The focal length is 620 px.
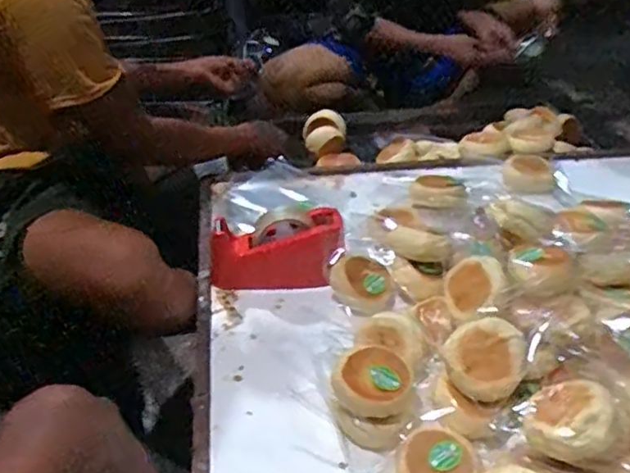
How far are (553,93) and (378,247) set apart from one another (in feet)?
2.81

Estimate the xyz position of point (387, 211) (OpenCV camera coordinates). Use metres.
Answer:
(0.120, -0.040, 1.044)

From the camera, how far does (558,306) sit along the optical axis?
2.499 feet

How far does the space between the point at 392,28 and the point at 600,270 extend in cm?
83.5

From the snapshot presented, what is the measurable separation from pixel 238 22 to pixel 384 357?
816 mm

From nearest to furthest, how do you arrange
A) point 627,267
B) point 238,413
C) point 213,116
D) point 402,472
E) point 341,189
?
point 402,472 → point 238,413 → point 627,267 → point 341,189 → point 213,116

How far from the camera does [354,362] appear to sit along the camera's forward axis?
73.6cm

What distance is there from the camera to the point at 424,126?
1556 mm

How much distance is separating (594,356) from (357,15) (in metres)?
0.94

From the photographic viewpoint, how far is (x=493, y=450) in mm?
720

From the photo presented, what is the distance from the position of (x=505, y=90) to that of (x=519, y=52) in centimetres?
9.6

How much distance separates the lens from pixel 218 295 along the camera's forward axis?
919mm

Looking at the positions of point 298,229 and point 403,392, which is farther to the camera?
point 298,229

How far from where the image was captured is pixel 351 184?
1161mm

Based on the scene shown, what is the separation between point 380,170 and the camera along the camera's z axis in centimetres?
118.3

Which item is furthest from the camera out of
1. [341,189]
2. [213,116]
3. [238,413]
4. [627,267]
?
[213,116]

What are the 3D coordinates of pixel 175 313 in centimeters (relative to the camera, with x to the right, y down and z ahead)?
(-19.0, 10.5, 83.8)

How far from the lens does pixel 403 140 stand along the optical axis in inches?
54.23

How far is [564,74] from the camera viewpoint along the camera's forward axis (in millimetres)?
1538

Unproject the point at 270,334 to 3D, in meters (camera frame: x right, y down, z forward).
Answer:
(-0.062, 0.137, 0.864)

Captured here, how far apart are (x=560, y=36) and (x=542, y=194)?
56.1 cm

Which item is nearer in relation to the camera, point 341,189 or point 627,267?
point 627,267
